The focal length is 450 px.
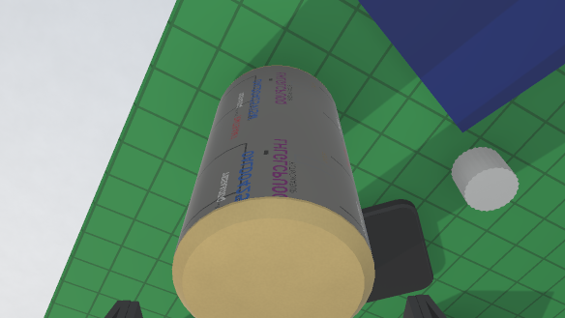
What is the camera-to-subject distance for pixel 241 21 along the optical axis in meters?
0.22

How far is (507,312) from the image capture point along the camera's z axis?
1.082 feet

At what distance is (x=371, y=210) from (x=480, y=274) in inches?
3.99

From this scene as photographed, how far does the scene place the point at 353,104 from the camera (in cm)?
24.4

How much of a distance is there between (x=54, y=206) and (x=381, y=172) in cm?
120.8

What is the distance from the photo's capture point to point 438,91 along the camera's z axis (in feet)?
0.77

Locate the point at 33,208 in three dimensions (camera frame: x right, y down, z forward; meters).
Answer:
(-0.692, 0.137, 1.253)

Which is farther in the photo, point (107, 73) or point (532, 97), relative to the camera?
point (107, 73)

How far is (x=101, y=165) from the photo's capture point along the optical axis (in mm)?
1181

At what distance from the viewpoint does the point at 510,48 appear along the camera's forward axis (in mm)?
223

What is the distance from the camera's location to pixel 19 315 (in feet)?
4.86

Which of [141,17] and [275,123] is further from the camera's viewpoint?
[141,17]

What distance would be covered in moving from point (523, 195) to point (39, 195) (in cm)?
125.7

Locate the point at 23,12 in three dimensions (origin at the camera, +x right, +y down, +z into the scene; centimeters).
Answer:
(-56.2, -31.9, 97.6)

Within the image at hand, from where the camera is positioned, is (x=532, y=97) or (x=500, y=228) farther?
(x=500, y=228)

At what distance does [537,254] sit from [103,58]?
0.98 m

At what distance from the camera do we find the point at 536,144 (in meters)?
0.26
